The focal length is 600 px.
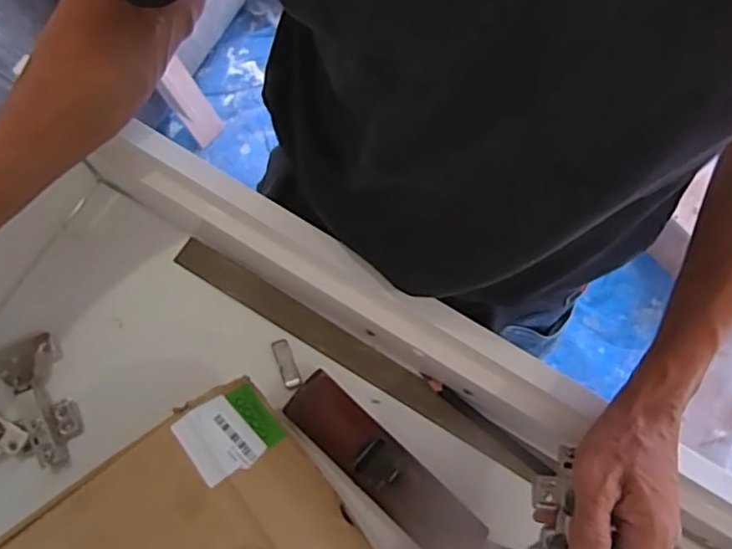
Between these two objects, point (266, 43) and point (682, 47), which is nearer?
point (682, 47)

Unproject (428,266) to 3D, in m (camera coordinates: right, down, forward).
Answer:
(0.040, -0.005, 0.381)

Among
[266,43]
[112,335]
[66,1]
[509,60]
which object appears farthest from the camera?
[266,43]

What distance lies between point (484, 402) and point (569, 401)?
0.274ft

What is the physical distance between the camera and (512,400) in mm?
457

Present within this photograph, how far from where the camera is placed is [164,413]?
1.742ft

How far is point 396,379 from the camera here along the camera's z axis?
548 mm

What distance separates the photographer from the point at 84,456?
1.693 feet

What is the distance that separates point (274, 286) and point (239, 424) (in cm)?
16.2

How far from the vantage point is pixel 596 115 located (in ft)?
0.759

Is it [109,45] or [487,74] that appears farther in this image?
[109,45]

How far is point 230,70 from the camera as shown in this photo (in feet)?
4.957

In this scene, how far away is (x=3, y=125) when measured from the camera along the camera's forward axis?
16.24 inches

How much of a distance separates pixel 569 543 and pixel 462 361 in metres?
0.141

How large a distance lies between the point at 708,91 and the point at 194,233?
0.460 meters

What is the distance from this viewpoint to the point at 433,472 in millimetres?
532

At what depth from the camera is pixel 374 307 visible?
45.6cm

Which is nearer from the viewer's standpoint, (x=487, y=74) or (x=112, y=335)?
(x=487, y=74)

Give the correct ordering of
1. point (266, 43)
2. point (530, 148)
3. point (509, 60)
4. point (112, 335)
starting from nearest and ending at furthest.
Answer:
point (509, 60) → point (530, 148) → point (112, 335) → point (266, 43)

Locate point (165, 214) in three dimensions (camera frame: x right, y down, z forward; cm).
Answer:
(-19.1, -5.7, 57.1)

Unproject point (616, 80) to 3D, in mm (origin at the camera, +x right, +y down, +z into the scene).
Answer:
(88, -68, 213)

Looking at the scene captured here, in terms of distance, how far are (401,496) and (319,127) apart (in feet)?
1.066

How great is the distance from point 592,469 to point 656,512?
0.042 m
